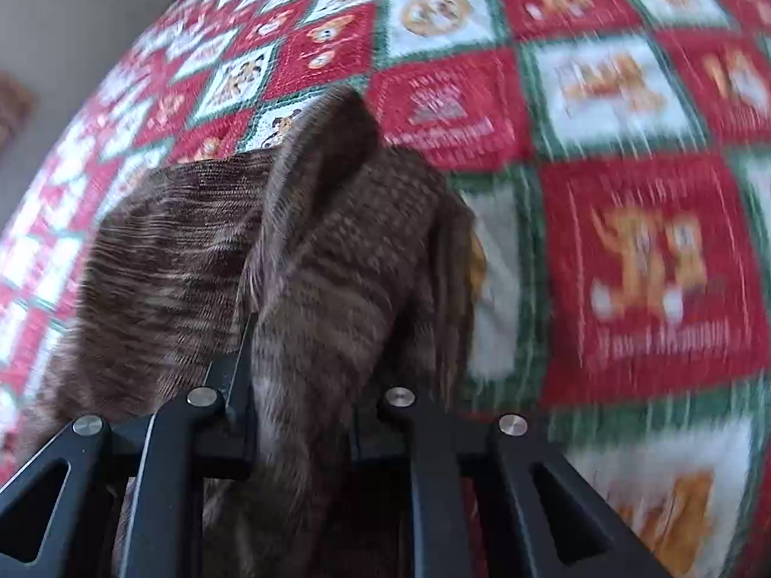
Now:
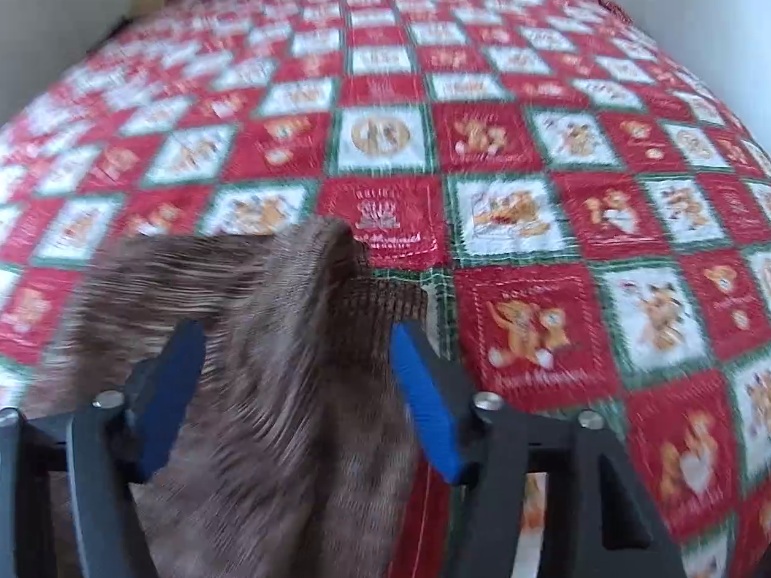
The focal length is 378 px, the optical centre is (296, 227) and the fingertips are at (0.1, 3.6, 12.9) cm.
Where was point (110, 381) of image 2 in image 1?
[129, 346]
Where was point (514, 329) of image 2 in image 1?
[631, 255]
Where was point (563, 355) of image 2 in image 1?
[699, 301]
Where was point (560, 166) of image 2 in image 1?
[664, 22]
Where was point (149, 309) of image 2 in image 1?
[167, 254]
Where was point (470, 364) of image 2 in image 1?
[562, 316]
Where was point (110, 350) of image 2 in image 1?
[128, 308]
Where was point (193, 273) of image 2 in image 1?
[215, 205]
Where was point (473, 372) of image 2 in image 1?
[564, 329]
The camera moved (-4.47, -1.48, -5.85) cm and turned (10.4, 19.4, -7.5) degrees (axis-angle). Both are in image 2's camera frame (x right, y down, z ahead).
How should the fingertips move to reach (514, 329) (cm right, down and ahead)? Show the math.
In image 1: (631, 255)
Lens distortion: too large to triangulate
Depth ≈ 17.3 cm
Right of the camera ≈ 11.7 cm
Down from the camera ≈ 5.5 cm
Offset = (right, down, depth) − fingertips = (11.7, 5.5, 17.3) − (0.1, 3.6, 12.9) = (11.6, 1.9, 4.4) cm
If I closed now, would that point be between the fingertips? no
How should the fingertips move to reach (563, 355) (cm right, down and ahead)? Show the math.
In image 1: (699, 301)
Lens distortion: too large to triangulate
Depth ≈ 15.2 cm
Right of the camera ≈ 13.9 cm
Down from the camera ≈ 6.7 cm
Offset = (right, down, depth) − fingertips = (13.9, 6.7, 15.2) − (0.1, 3.6, 12.9) = (13.8, 3.1, 2.3) cm
If I closed now, would that point be between the fingertips? no
